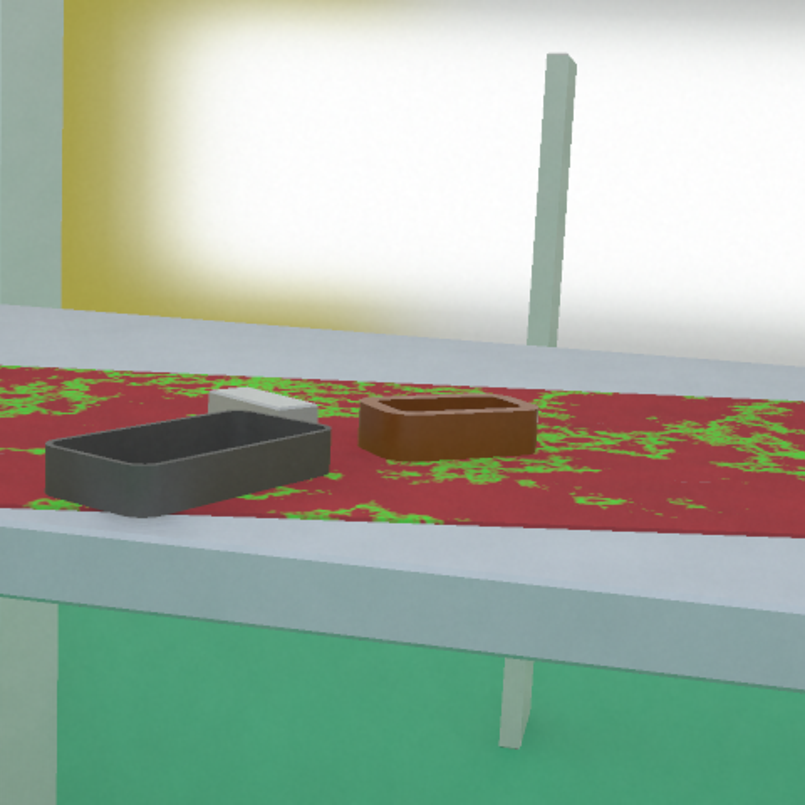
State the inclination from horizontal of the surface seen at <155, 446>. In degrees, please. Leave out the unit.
90
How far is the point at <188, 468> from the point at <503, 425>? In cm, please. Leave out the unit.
17.2
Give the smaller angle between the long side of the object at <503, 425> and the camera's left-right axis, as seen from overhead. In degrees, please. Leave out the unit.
28
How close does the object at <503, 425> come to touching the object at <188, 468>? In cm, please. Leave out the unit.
3.6
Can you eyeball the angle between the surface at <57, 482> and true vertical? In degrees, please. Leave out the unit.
0
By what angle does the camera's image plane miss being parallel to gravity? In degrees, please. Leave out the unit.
10
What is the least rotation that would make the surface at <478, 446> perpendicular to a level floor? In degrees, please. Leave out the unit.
0
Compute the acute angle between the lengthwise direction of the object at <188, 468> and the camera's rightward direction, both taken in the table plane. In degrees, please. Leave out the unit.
55
